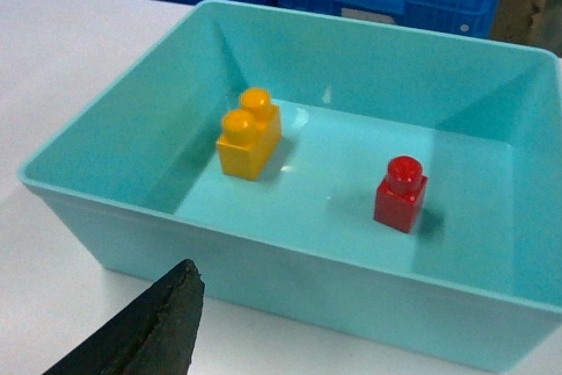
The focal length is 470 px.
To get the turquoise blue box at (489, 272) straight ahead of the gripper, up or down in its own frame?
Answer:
down
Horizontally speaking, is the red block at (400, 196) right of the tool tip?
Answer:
yes
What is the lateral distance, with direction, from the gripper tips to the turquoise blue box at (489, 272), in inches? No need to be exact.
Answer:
4 inches right
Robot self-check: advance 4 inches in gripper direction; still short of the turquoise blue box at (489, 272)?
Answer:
yes
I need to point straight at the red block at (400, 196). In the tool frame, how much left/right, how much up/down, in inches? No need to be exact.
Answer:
1 inch right, 5 inches down
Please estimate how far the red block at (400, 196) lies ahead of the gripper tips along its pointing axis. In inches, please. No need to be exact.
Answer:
8 inches
